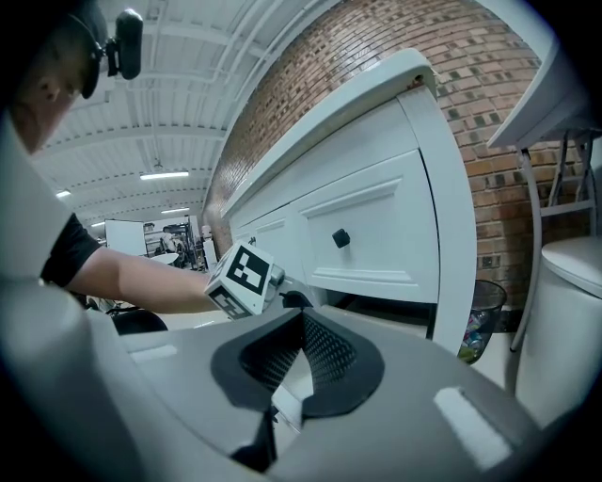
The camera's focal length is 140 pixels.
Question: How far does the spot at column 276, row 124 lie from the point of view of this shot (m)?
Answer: Approximately 1.054 metres.

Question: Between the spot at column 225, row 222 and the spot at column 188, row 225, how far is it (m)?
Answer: approx 2.152 metres

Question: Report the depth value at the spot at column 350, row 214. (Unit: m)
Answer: Around 0.242 metres.

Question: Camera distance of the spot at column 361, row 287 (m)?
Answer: Somewhere near 0.244 metres.

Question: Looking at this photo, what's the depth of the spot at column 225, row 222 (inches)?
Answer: It's roughly 107.7 inches from the lens.

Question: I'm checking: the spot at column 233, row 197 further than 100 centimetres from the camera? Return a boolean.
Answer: false

